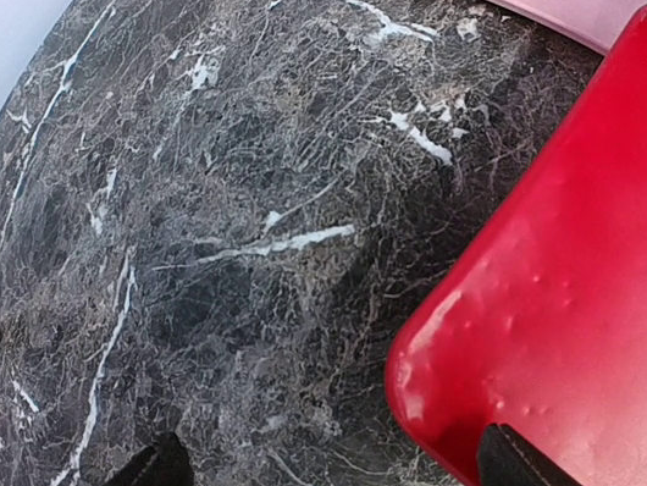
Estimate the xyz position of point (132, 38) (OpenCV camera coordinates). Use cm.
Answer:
(-14.7, -15.6, 27.2)

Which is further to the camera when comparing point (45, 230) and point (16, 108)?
point (16, 108)

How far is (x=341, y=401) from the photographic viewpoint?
7.07 inches

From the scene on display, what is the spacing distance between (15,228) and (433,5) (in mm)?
344

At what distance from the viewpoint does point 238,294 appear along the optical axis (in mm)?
204

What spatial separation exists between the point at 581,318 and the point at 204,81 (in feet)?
0.767

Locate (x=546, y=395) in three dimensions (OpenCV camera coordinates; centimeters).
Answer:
(5.8, 4.0, 9.5)

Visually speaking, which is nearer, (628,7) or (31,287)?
(628,7)

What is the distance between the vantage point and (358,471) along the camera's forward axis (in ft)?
0.560

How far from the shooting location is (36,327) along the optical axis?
250 mm

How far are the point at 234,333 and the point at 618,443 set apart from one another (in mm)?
170

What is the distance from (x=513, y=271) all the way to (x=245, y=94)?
0.591ft

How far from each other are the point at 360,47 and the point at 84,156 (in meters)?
0.203

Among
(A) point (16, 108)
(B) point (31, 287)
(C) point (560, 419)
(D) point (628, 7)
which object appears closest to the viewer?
(C) point (560, 419)

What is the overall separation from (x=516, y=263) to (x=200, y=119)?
19.5 cm

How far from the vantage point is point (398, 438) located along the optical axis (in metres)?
0.169

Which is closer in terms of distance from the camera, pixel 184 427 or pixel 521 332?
pixel 521 332

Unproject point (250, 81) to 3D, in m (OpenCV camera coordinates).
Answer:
(-0.042, -0.093, 0.227)

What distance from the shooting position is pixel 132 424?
0.693 ft

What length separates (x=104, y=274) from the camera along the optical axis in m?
0.235

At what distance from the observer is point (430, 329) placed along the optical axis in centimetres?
10.7

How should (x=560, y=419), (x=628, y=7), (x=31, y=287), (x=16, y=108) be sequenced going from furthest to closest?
(x=16, y=108) > (x=31, y=287) > (x=628, y=7) > (x=560, y=419)

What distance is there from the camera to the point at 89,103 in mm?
273
